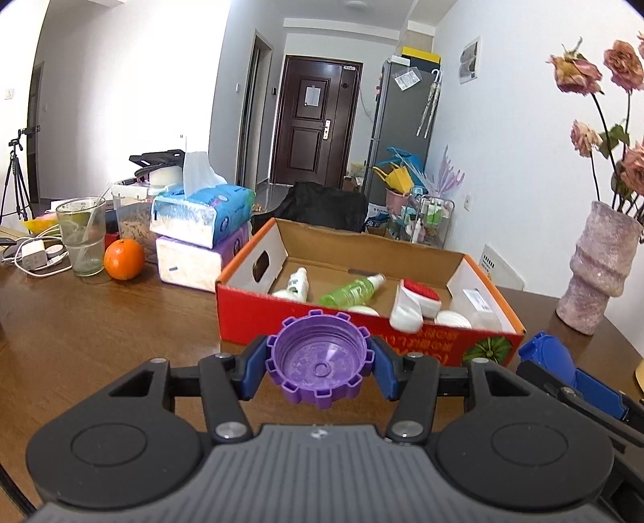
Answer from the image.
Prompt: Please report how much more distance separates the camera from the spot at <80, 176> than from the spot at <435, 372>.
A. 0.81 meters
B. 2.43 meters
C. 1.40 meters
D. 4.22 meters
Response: B

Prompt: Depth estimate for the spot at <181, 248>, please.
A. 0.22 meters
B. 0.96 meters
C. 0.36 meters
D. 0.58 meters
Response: C

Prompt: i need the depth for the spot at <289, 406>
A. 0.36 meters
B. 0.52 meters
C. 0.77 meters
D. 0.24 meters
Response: D

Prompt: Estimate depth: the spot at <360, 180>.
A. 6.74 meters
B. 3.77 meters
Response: B

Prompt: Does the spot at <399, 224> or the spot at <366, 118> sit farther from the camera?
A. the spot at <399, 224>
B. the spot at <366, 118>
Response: B

